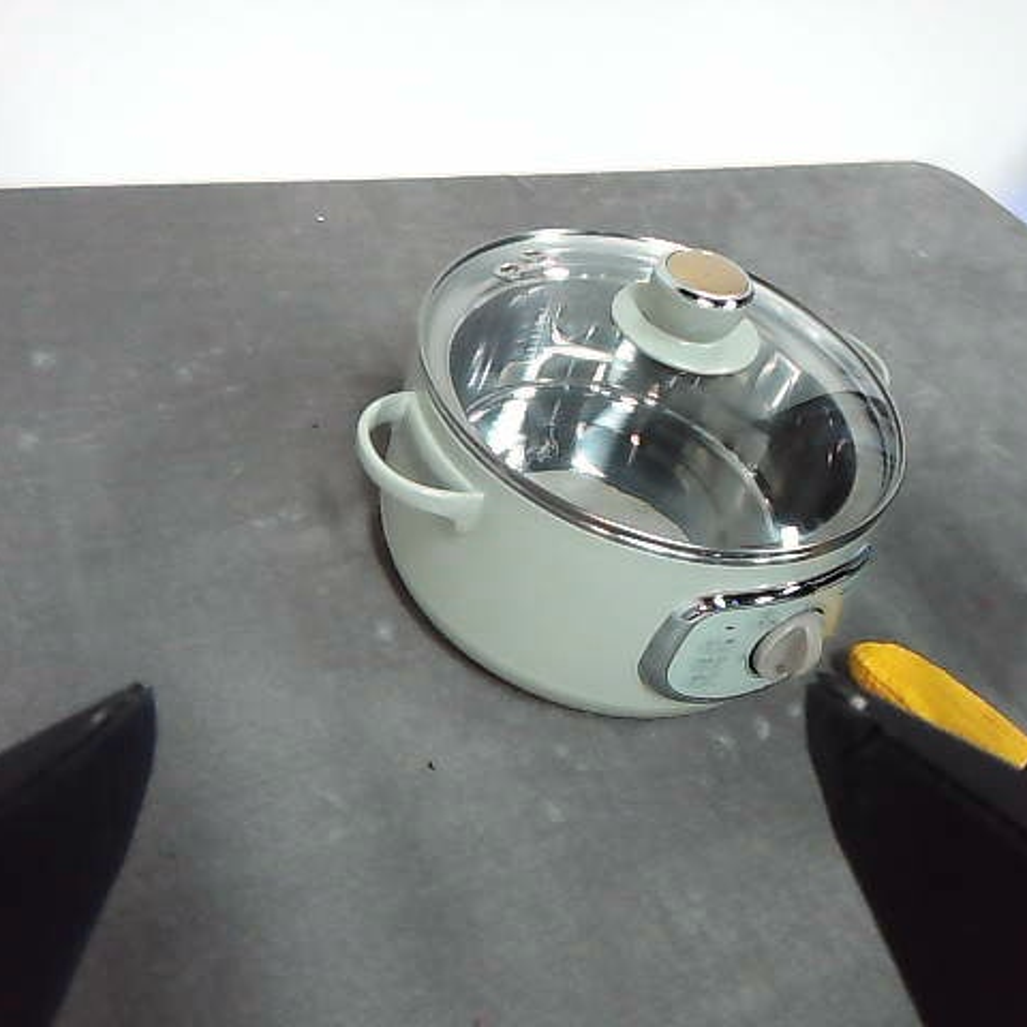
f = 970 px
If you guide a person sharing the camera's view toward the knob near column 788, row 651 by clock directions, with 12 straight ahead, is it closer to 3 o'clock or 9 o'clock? 3 o'clock
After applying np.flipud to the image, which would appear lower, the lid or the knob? the lid
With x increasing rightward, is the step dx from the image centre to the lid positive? yes
